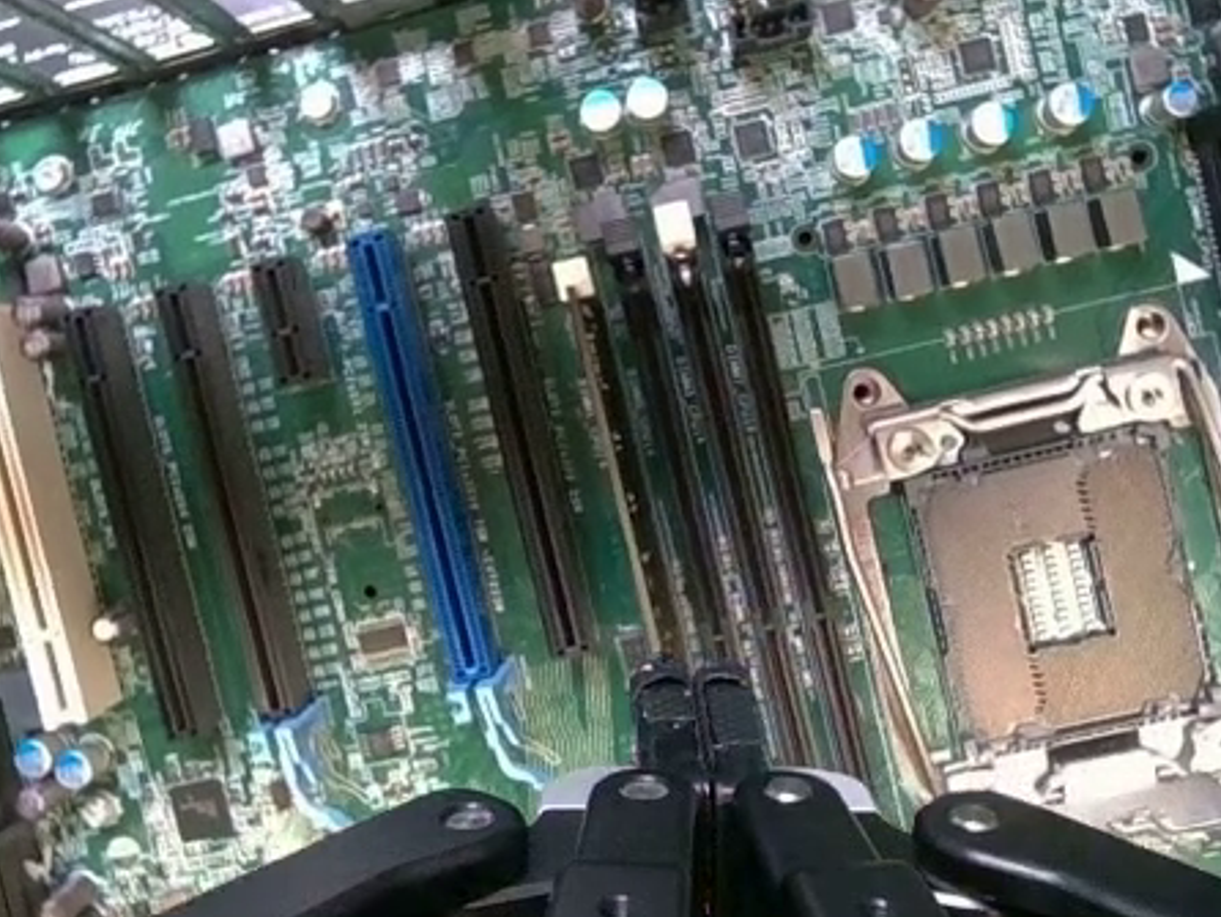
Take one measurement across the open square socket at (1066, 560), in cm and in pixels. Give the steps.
Actual size ≈ 8.4 cm
Edges: (1024, 381), (1123, 802)
Size in pixels = √((1123 − 1024)² + (802 − 381)²) = 432 px
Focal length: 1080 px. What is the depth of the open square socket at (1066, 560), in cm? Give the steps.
Depth = focal length × actual size / size in pixels = 1080 × 8.4 / 432 = 21.0 cm
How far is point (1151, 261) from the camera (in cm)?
20.8
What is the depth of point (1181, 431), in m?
0.21
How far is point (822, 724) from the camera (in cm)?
21.3
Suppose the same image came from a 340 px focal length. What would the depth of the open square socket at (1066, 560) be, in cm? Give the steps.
Depth = focal length × actual size / size in pixels = 340 × 8.4 / 432 = 6.6 cm
